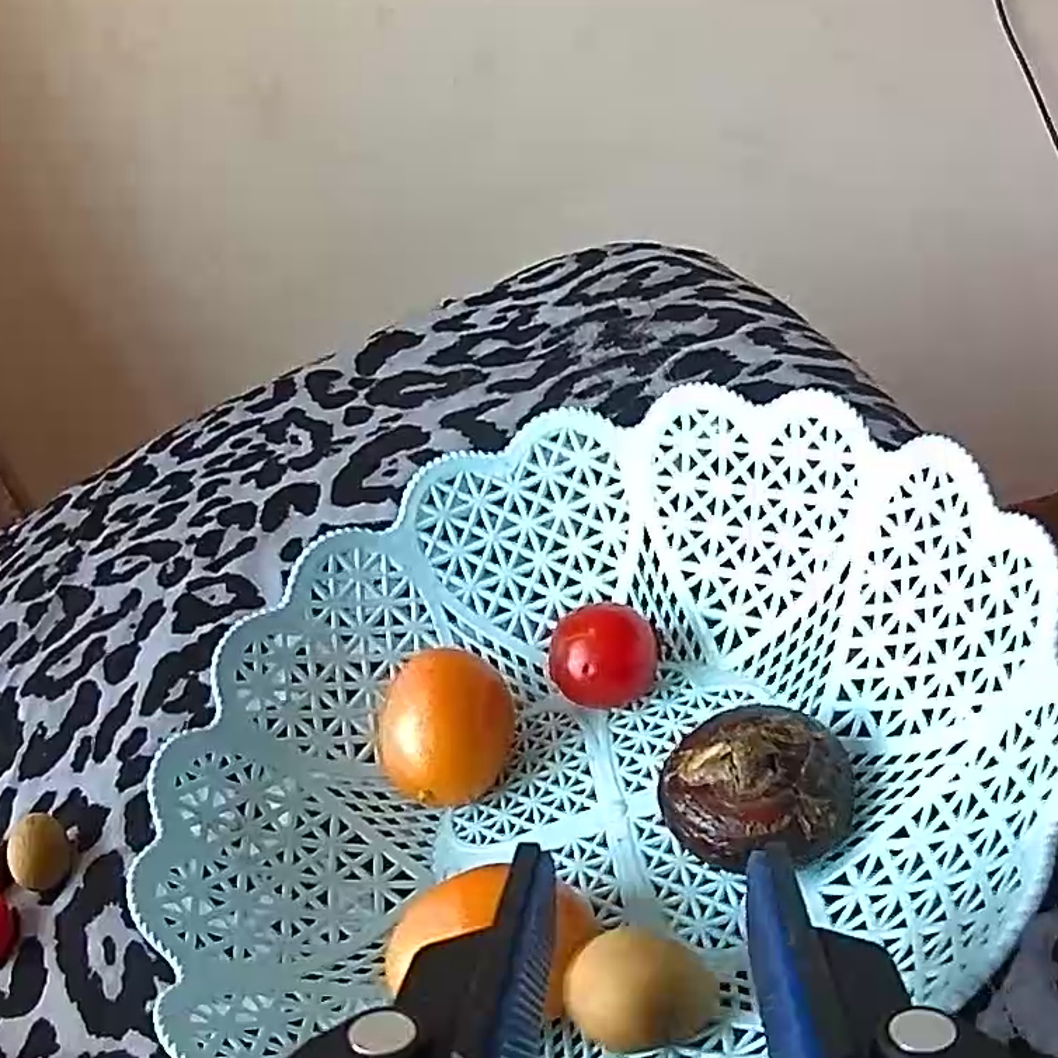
If a depth cutoff kept only the closer of the tan fruit at pixel <640, 987> and the tomato at pixel <601, 654>, would the tan fruit at pixel <640, 987> be cut out?
A) no
B) yes

A)

If you cut the photo in half but wanted to keep the part of the light-blue lattice basket at pixel <794, 538>, which half would you throw away, left or right?
A) right
B) left

B)

